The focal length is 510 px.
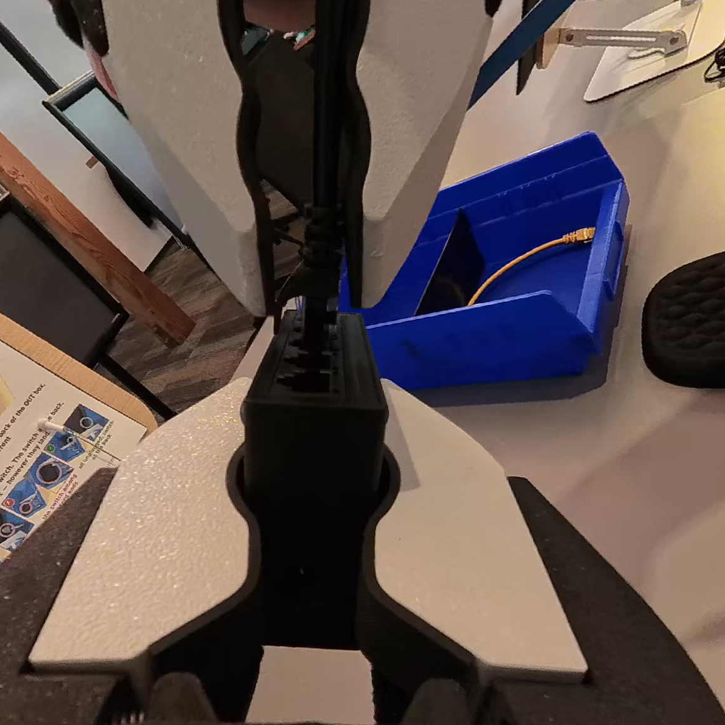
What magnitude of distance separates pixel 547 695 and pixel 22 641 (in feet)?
0.214

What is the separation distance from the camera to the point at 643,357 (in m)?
0.421

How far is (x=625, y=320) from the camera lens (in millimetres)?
457

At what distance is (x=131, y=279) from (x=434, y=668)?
3306mm

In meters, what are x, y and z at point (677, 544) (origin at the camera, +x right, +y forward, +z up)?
(0.184, 0.310, -0.111)

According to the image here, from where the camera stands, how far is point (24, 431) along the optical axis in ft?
1.387

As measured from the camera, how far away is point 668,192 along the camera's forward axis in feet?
1.789

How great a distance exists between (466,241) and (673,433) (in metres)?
0.299

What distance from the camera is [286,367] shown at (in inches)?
3.69

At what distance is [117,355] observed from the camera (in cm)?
393.5

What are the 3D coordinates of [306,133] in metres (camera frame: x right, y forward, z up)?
(-0.159, 1.375, 0.579)

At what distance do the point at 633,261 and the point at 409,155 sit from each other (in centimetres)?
46.5

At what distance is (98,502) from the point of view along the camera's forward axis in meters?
0.079

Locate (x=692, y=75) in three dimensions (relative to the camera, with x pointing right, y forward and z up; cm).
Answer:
(41.0, 73.3, 35.5)

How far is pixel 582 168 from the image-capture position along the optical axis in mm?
515

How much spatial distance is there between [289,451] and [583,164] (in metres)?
0.519

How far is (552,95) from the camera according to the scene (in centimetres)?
92.4
